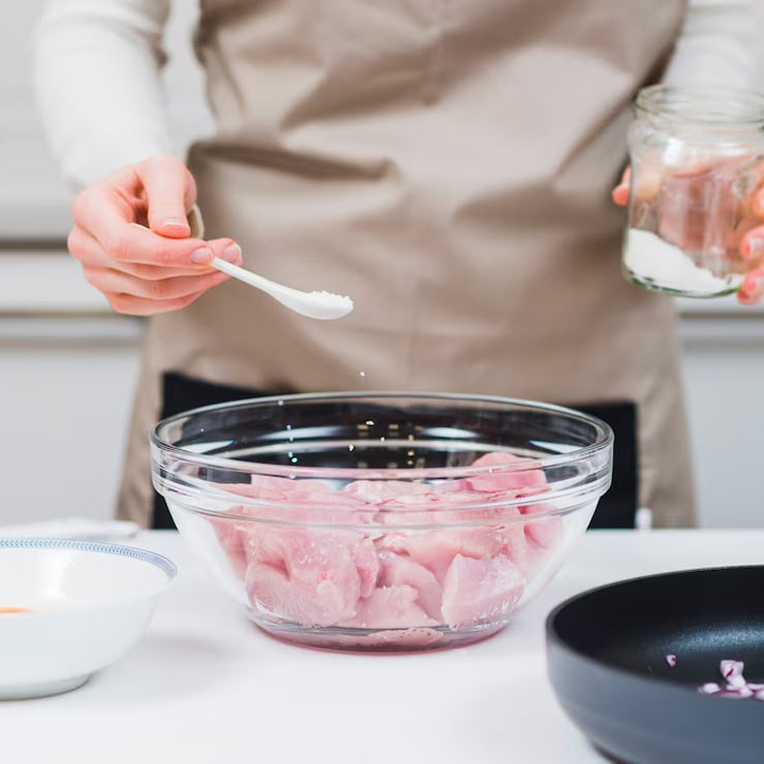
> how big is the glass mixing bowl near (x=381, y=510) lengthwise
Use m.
0.207 metres
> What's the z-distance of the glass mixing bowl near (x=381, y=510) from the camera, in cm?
84.9 centimetres
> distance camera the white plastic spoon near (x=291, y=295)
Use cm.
94.5 centimetres
